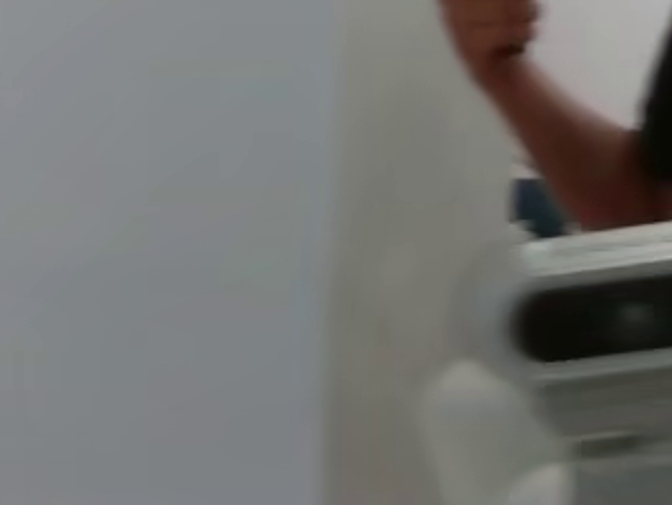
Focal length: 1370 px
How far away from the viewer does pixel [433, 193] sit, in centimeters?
approximately 142.7 centimetres

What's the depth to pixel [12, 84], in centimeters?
approximately 66.9 centimetres

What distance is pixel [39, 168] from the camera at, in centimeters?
approximately 67.1 centimetres

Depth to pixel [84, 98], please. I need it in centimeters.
approximately 67.3 centimetres

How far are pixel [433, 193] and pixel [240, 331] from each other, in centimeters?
approximately 76.5 centimetres

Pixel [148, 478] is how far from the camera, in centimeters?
approximately 67.7 centimetres

